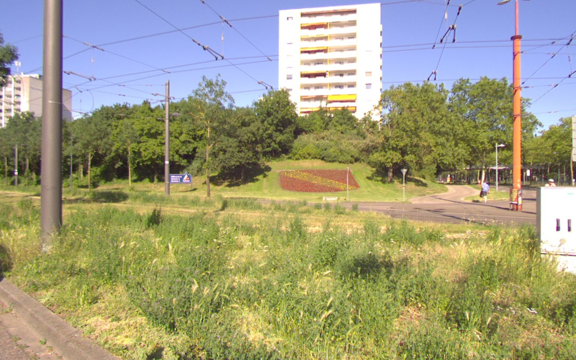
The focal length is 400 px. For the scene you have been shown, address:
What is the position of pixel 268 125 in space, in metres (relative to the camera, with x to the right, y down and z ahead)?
(-2.71, -7.28, 55.39)

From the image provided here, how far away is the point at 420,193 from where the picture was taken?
150 ft

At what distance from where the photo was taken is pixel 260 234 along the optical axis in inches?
424

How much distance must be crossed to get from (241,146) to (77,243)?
124 feet

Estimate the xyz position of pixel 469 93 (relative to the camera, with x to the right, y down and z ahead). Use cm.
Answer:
(3240, -1504, 7018)

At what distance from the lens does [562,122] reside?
65.8 metres

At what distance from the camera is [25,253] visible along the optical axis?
6.82m

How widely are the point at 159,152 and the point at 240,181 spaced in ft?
37.4

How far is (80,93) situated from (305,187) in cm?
2502

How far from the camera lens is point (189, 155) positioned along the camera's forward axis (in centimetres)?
5575

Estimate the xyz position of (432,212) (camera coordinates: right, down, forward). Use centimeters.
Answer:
(843, 184, 2311)

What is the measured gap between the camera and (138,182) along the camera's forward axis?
6099 centimetres

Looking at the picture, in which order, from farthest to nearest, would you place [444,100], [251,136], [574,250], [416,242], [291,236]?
[444,100]
[251,136]
[291,236]
[416,242]
[574,250]

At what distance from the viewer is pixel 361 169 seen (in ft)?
170

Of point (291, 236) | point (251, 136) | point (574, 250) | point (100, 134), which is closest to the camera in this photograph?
point (574, 250)

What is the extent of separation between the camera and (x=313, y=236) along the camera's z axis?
416 inches

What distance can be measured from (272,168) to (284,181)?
578 centimetres

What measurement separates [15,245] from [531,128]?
241 ft

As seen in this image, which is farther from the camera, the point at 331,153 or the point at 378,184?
the point at 331,153

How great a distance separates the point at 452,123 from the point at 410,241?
65.7 m

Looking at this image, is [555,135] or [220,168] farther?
[555,135]

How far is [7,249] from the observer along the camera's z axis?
704 centimetres

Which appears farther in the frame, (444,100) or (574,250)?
(444,100)
